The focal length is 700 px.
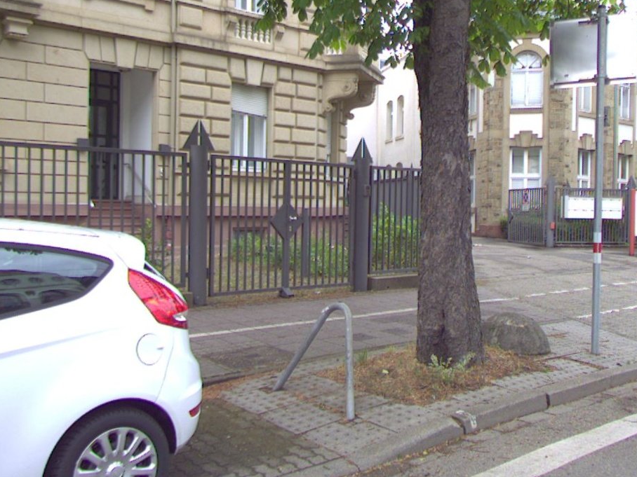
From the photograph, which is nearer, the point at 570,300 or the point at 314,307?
the point at 314,307

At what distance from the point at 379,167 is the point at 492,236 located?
15843 mm

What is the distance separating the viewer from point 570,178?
25.1m

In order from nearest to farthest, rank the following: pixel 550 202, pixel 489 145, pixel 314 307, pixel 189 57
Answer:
1. pixel 314 307
2. pixel 189 57
3. pixel 550 202
4. pixel 489 145

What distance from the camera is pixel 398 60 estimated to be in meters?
6.85

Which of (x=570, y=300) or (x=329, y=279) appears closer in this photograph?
(x=570, y=300)

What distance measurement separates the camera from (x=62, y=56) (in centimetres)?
1377

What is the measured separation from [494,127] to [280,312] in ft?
62.7

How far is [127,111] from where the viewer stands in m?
16.5

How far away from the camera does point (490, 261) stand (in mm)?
16075

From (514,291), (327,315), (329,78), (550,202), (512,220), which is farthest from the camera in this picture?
(512,220)

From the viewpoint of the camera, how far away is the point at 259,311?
8883mm

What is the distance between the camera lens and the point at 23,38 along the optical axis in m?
13.3

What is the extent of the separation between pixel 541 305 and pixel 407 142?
26.6 meters

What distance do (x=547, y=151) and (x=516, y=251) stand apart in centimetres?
784

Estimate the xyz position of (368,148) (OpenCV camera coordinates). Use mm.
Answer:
(807, -1392, 11094)

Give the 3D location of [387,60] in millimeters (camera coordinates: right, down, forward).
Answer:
(682, -1697, 6796)

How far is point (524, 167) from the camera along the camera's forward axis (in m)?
26.2

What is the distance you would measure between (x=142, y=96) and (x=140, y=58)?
4.17ft

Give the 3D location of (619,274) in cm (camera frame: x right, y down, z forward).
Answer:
(632, 72, 1452)

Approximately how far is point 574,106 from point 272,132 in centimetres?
1402

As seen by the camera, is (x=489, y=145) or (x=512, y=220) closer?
(x=512, y=220)

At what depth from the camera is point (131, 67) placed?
14.8 meters
